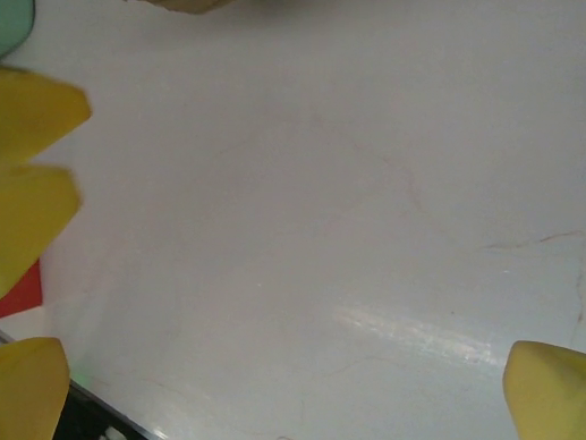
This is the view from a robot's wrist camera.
> the spot at pixel x=76, y=189 further than 32cm from cam
Nope
> Measured from the camera, is the spot at pixel x=374, y=23 farther than the spot at pixel x=298, y=415?
Nope
> The spot at pixel x=196, y=73 — depth (cm)?
Roughly 28.9cm
> Find the distance between the spot at pixel x=400, y=47 and the camera. Report lengths in cm.
Roughly 20.9cm
